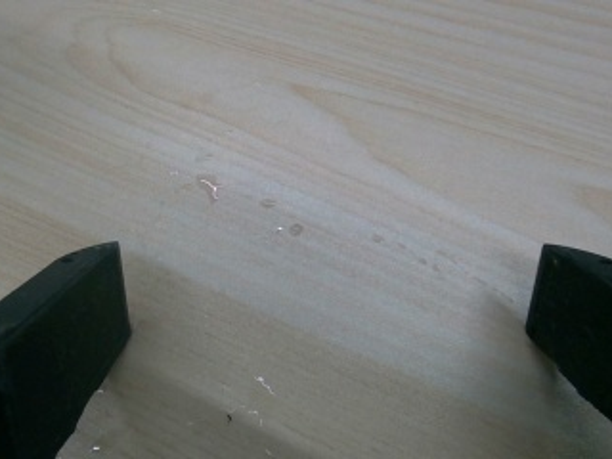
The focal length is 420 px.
Q: distance between the surface at (x=23, y=39) and the surface at (x=475, y=167)?
A: 15.7 centimetres
B: 3.0 centimetres
C: 5.2 centimetres
D: 9.0 centimetres
A
How far is the surface at (x=123, y=259) to the surface at (x=264, y=35)?
A: 36.4 centimetres
B: 18.2 centimetres
C: 72.8 centimetres
D: 9.1 centimetres
D
Taking depth into account, what's the distance between the surface at (x=71, y=234) and the surface at (x=257, y=161)?
A: 5.4 centimetres
B: 1.1 centimetres
C: 2.4 centimetres
A
Please report the distance between the lens and the surface at (x=71, y=234).
A: 5.4 centimetres
B: 10.7 centimetres
B
Is it more than 8.1 centimetres from the camera to the surface at (x=23, y=39)?
A: Yes
B: No
A
Work out how far the surface at (x=264, y=35) is from the camera's viewpoint.
A: 14.4 centimetres
B: 45.3 centimetres
C: 8.1 centimetres
D: 25.5 centimetres
A
